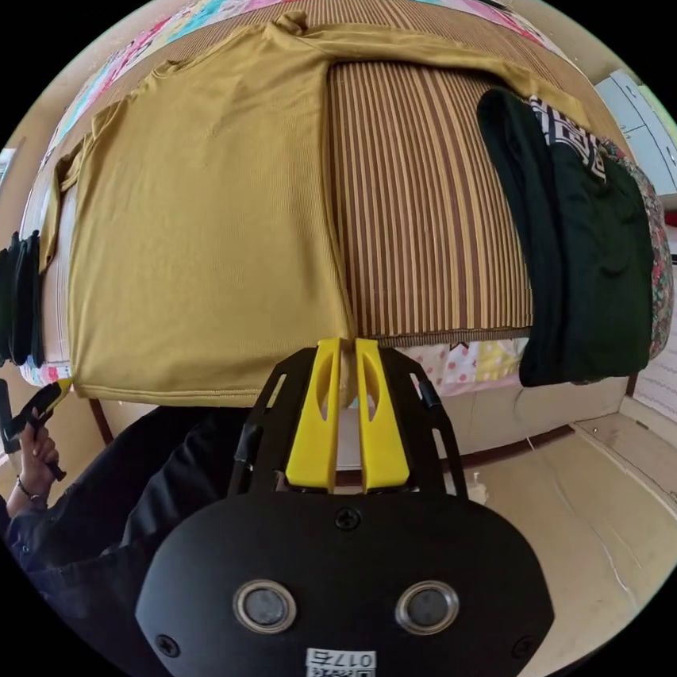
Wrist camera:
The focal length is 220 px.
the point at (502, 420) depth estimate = 37 in.
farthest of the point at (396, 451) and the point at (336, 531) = The point at (396, 451).
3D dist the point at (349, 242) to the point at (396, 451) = 6 in.
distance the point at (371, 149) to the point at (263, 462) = 9 in.
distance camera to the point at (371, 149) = 6 in.
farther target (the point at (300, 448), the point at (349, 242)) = The point at (349, 242).
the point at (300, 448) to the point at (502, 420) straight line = 52 in.
